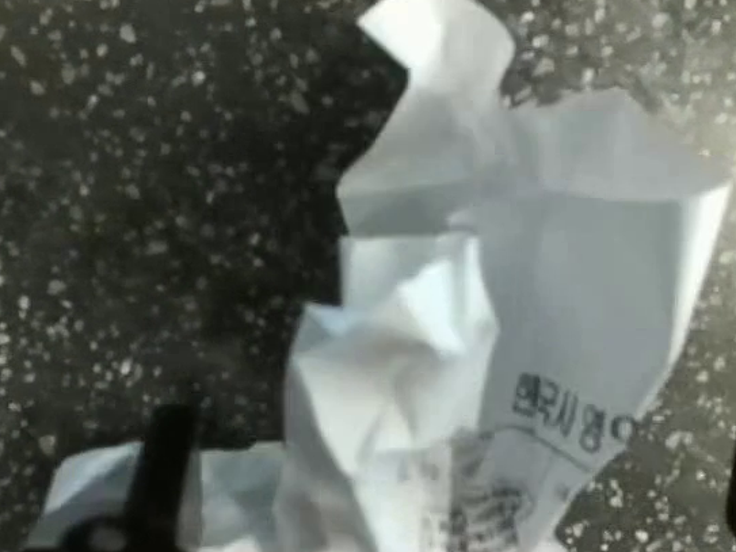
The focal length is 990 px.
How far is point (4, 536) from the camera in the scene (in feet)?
0.59

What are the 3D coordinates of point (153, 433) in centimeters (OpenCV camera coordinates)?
(-3.1, 2.3, 14.1)

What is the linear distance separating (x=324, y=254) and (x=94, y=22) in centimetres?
5.2

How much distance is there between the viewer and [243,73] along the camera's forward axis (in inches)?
6.16

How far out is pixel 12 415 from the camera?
0.562ft

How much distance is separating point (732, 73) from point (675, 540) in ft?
0.29

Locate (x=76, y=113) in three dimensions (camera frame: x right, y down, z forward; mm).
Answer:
(-46, -26, 155)

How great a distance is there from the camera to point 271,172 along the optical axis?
0.16 m

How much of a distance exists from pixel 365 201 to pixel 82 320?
54 millimetres

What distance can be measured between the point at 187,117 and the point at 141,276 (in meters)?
0.03

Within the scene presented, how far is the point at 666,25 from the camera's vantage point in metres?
0.16

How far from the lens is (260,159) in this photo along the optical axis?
0.530 feet

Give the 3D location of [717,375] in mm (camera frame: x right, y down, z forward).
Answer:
(62, 18, 185)

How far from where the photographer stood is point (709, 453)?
0.19m

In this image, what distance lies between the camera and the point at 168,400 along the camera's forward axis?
0.17 meters

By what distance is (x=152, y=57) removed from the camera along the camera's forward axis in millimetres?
154

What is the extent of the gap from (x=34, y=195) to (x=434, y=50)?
6.8 cm
